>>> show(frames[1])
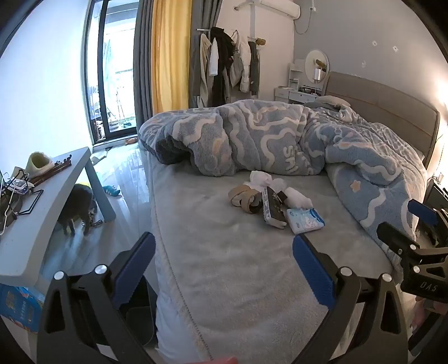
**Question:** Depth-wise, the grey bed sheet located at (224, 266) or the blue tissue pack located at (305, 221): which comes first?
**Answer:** The grey bed sheet.

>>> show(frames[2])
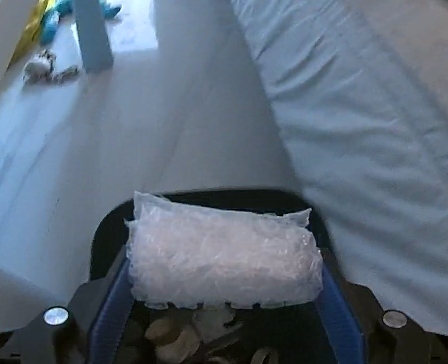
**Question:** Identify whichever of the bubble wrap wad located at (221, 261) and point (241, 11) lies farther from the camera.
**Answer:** Point (241, 11).

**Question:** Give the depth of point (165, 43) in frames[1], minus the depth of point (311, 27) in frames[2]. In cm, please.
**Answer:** 94.9 cm.

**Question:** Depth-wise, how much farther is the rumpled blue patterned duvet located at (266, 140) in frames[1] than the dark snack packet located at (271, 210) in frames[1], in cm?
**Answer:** 16.6 cm.

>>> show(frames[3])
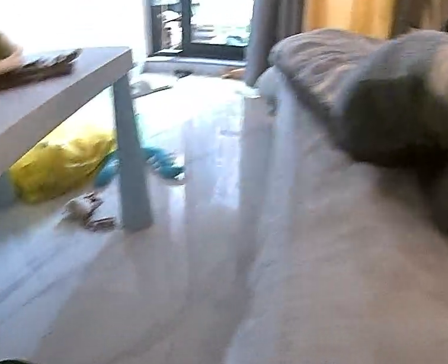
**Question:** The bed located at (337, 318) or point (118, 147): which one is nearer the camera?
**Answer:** The bed located at (337, 318).

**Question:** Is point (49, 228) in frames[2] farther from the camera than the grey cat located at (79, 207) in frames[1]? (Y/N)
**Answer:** N.

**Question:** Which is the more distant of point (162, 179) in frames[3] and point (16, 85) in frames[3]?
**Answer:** Point (162, 179) in frames[3].

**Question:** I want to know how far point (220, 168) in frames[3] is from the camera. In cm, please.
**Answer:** 117.5 cm.

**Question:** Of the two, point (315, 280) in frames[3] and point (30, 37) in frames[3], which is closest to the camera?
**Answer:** Point (315, 280) in frames[3].

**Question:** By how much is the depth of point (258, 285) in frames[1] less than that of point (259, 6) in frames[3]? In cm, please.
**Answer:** 145.0 cm.

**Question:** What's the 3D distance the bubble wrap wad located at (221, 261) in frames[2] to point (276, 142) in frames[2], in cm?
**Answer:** 61.4 cm.

